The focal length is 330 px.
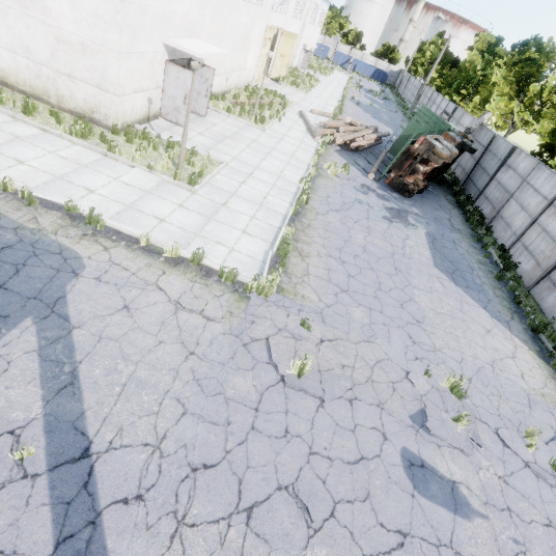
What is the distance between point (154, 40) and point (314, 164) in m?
8.27

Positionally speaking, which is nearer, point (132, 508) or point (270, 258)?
point (132, 508)

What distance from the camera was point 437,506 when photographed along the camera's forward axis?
5565 mm

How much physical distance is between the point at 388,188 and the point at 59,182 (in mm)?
14490

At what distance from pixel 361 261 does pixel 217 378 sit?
640 centimetres

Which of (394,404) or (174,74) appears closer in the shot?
(394,404)

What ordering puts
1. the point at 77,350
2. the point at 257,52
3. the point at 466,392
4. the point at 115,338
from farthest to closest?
the point at 257,52, the point at 466,392, the point at 115,338, the point at 77,350

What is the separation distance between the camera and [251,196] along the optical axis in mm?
11506

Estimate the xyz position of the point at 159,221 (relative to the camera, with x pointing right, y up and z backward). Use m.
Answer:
(-3.15, 1.52, -8.76)

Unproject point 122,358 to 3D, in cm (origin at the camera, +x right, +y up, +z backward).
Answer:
(-262, -134, -566)

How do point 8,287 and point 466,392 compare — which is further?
point 466,392

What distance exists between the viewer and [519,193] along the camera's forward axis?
51.9ft

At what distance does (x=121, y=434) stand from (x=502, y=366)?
917 centimetres

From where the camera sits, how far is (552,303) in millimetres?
11850

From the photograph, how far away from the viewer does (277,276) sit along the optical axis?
8.32 m

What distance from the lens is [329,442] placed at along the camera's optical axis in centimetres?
577

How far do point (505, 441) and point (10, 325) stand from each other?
9.55m

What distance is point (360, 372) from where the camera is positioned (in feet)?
23.4

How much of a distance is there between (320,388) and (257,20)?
2382cm

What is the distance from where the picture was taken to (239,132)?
52.9 feet

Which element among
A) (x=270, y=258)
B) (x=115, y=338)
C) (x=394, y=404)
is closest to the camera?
(x=115, y=338)

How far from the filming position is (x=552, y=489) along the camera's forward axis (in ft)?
21.5

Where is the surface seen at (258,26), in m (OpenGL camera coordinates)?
(-1.29, 16.89, -21.53)
